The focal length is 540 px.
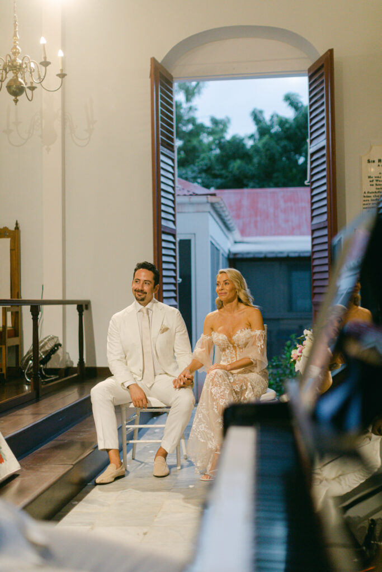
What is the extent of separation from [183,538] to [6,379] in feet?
9.33

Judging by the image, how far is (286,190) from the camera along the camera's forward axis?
17.6 metres

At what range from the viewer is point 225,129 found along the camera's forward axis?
61.9ft

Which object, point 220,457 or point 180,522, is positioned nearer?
point 220,457

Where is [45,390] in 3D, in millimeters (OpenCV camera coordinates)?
(-1167, 834, 4316)

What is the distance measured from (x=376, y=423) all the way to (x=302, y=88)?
19.4 m

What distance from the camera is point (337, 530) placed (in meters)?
0.53

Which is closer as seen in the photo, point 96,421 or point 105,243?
point 96,421

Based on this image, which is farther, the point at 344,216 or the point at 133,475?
the point at 344,216

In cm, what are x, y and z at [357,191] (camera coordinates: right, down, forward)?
(150, -85, 486)

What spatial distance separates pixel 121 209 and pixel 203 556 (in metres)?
4.78

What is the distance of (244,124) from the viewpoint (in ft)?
61.4

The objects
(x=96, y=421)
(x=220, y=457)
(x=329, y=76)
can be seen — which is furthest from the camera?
(x=329, y=76)

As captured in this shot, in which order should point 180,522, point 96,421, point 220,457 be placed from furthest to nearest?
1. point 96,421
2. point 180,522
3. point 220,457

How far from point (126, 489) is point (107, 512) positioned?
0.36 metres

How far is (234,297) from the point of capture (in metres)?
3.55

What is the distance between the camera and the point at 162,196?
196 inches

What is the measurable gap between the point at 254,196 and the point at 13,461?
1556 cm

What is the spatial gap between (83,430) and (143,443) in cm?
56

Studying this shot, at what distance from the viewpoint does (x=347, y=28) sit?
15.9 ft

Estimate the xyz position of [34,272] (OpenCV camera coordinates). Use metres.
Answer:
(-1.50, -0.13, 5.18)

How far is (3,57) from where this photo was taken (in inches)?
205

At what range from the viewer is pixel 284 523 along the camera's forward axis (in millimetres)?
540
